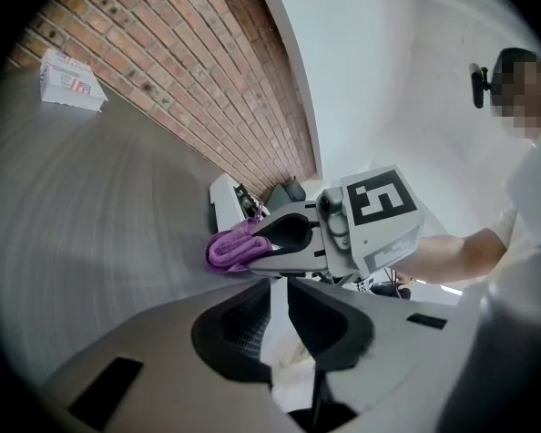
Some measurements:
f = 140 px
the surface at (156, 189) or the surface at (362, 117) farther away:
The surface at (362, 117)
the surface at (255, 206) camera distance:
0.43m
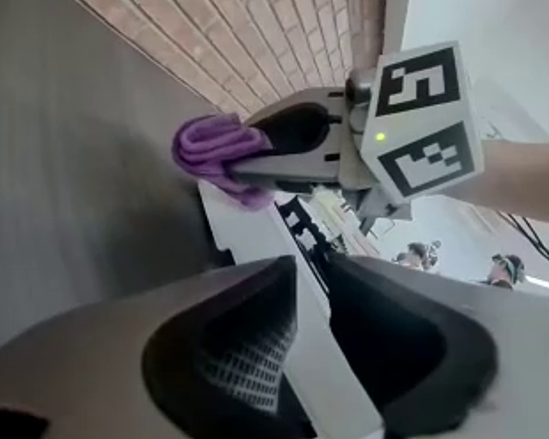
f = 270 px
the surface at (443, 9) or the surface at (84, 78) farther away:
The surface at (443, 9)
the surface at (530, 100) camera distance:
1.15m
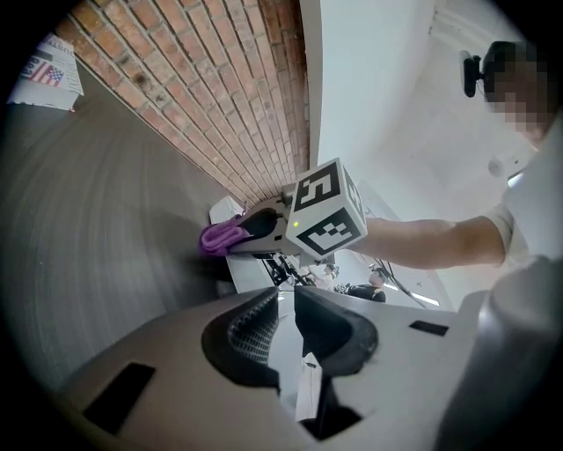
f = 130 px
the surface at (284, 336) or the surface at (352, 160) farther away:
The surface at (352, 160)
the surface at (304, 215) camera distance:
0.12m
